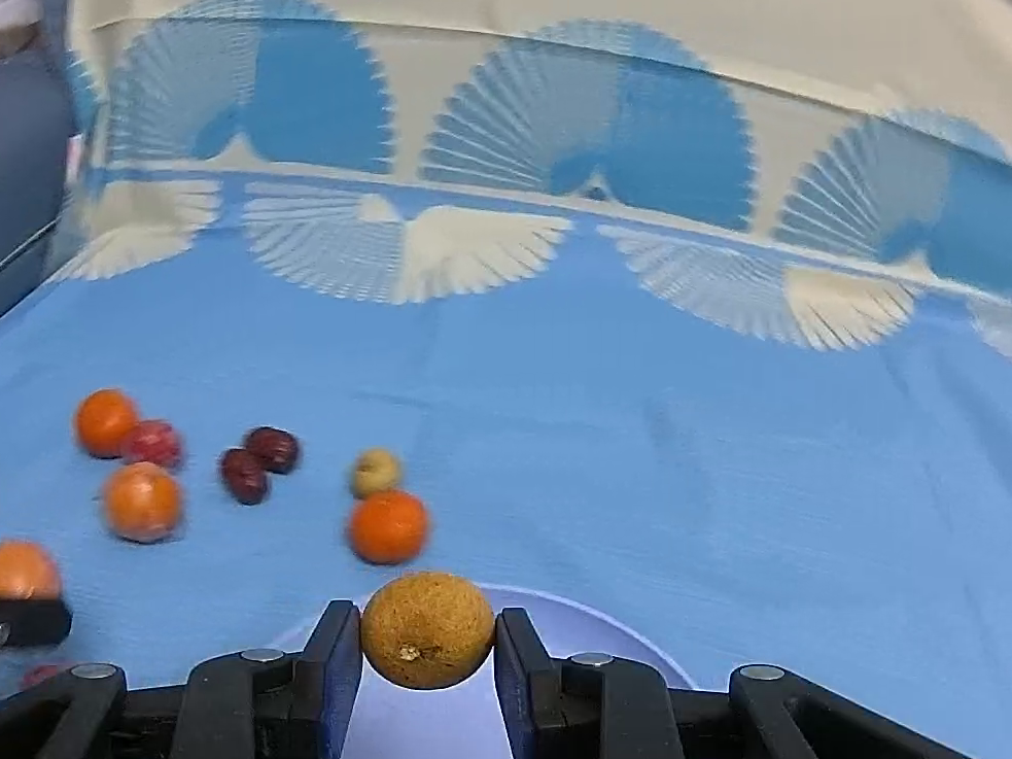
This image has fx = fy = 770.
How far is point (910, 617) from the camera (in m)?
0.32
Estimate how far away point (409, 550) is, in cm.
35.7
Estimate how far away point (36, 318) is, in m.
0.53
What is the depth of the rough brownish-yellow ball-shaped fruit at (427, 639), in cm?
14.5
